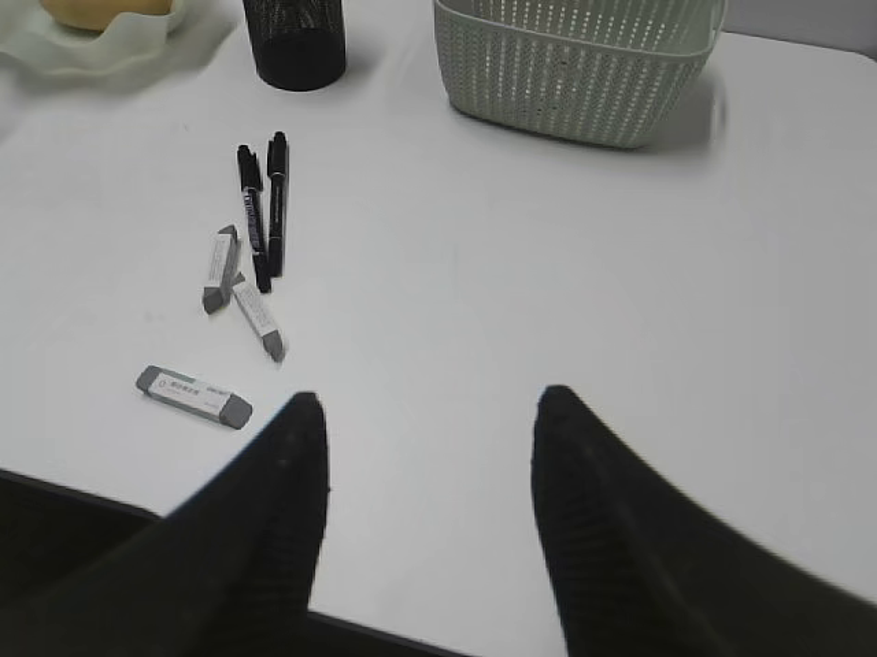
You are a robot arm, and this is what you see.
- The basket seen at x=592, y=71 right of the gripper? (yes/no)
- Yes
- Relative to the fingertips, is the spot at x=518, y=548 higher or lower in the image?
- Lower
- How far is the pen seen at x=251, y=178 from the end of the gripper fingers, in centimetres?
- 38.7 centimetres
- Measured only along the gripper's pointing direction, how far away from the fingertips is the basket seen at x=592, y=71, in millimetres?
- 379 millimetres
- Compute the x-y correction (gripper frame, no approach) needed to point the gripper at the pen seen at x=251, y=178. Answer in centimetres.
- 12.1 centimetres left, then 4.1 centimetres down
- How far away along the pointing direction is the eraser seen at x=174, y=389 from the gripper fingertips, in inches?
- 8.5 inches
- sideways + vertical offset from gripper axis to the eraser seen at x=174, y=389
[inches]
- 5.4 inches left, then 4.7 inches down
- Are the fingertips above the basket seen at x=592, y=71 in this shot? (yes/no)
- No
